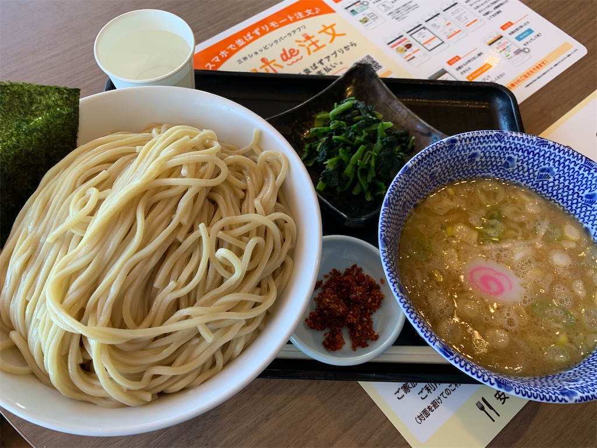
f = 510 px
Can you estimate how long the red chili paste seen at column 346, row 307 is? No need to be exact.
57 mm
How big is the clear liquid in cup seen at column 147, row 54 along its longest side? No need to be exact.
69 mm
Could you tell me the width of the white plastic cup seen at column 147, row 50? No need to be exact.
78 mm
